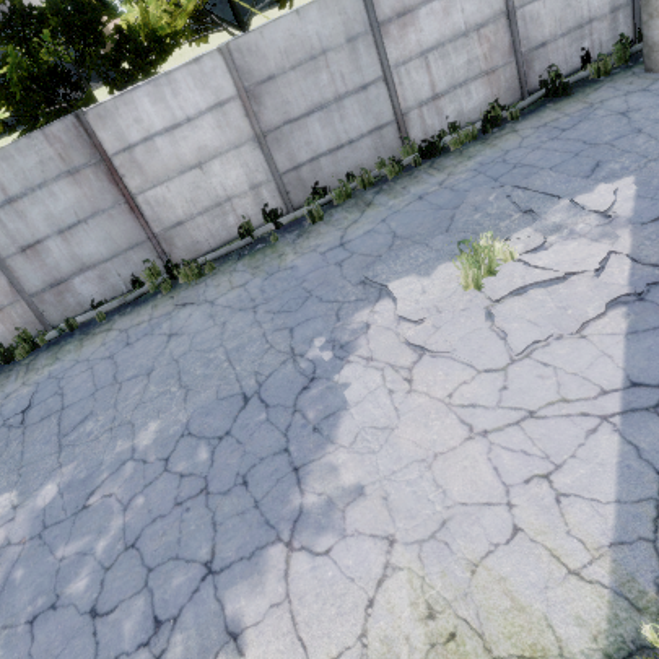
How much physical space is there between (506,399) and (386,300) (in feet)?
8.01

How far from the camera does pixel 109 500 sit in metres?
6.48

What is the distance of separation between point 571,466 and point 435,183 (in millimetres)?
6325

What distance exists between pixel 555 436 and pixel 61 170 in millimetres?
9043

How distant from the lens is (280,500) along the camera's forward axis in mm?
5734

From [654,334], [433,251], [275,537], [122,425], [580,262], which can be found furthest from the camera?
[433,251]

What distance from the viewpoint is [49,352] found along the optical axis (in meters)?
9.95

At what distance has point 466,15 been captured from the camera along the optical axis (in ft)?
33.5

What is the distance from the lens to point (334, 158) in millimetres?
10805

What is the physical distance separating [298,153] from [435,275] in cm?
451

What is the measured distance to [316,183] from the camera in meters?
10.9

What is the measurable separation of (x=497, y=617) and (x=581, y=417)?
2010 mm

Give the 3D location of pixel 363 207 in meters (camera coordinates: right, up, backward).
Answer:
(0.64, 2.47, -10.21)

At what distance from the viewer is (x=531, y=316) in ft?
21.6

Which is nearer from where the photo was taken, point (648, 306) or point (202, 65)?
point (648, 306)

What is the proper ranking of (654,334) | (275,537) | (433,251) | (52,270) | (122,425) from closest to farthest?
(275,537) → (654,334) → (122,425) → (433,251) → (52,270)

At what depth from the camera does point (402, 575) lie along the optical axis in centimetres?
482

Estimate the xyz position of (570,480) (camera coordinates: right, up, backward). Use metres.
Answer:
(2.02, -1.24, -5.00)

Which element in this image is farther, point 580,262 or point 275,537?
point 580,262

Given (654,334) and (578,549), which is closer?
(578,549)

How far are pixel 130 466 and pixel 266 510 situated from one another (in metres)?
2.21

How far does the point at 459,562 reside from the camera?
4.77m

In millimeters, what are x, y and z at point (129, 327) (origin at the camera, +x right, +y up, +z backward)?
(-3842, 65, -9628)
